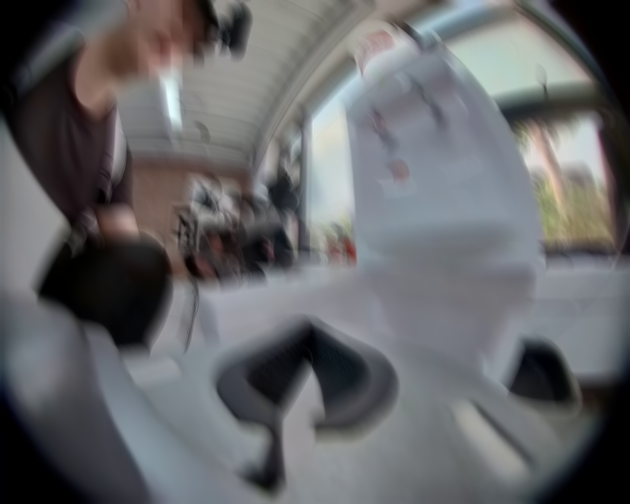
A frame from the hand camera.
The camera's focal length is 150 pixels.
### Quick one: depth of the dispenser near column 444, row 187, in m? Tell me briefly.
Close to 0.17 m.

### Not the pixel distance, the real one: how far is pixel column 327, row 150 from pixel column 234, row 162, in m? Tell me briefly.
roughly 2.60 m

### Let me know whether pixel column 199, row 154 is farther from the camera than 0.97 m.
yes

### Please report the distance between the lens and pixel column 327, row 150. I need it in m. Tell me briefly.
Around 1.39 m.

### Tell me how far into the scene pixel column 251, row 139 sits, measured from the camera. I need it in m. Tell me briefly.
About 2.57 m.

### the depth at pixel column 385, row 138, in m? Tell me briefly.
About 0.24 m.

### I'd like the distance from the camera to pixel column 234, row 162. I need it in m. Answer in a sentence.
It's roughly 2.84 m from the lens.

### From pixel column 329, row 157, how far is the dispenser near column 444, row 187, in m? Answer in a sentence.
My estimate is 1.49 m.

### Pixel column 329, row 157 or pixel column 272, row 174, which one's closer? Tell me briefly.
Pixel column 329, row 157, it seems.

